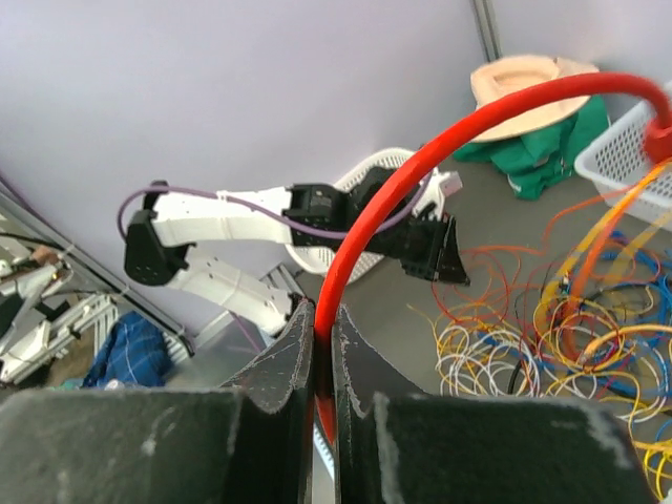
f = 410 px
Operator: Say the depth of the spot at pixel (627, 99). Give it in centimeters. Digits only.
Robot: 79.6
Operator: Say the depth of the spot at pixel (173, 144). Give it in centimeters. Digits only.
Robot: 80.5
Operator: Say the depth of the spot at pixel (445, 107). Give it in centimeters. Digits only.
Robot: 104.1
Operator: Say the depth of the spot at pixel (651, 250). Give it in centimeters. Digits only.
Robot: 62.7
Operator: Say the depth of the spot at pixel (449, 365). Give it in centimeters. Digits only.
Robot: 66.4
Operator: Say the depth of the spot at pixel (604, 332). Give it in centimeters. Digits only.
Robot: 58.3
